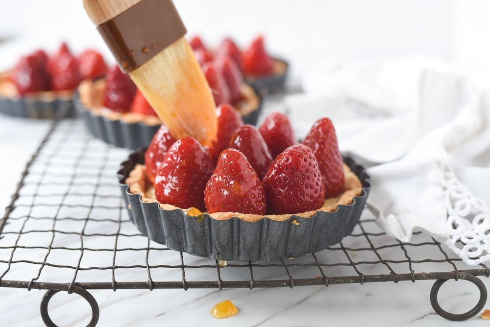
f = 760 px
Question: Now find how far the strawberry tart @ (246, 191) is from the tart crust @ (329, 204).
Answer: 5.1 cm

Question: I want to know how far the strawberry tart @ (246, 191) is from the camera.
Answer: 31.5 cm

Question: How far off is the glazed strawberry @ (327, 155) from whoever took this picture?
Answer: 35.0 cm

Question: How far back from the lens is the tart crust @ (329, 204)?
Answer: 34.8 cm

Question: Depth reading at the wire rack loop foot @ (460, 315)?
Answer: 31.1 cm

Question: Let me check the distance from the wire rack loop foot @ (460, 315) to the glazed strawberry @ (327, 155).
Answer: 9.2 cm

